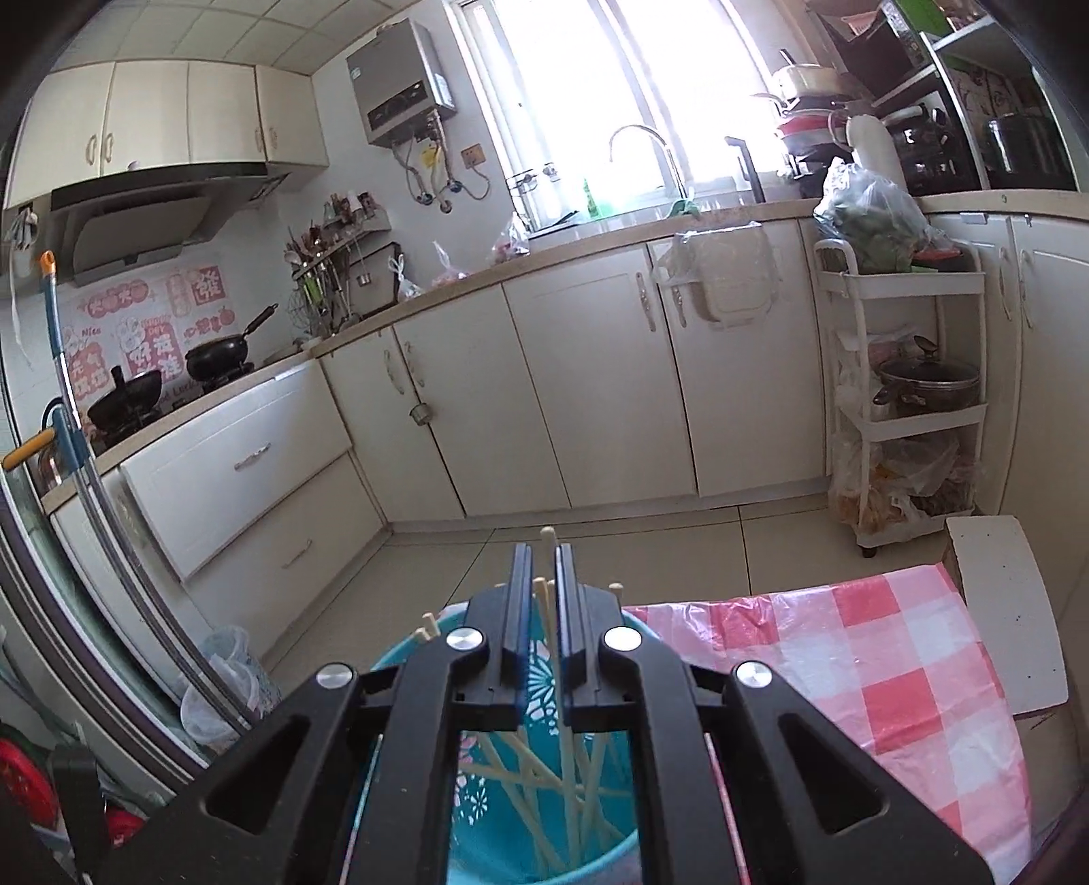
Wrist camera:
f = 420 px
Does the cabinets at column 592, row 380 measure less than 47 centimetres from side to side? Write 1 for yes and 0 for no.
1

